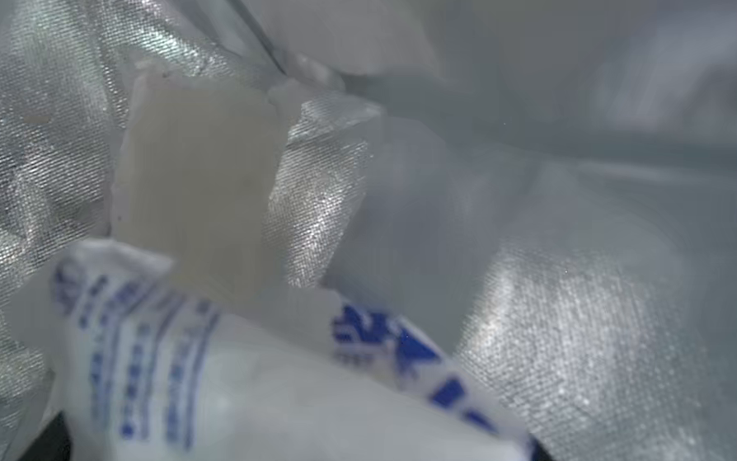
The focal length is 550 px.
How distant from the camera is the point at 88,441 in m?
0.07

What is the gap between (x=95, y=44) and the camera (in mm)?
202

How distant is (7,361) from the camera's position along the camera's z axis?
211mm

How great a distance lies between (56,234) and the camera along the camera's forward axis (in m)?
0.21

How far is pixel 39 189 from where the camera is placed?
0.666 feet

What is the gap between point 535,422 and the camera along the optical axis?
0.894ft
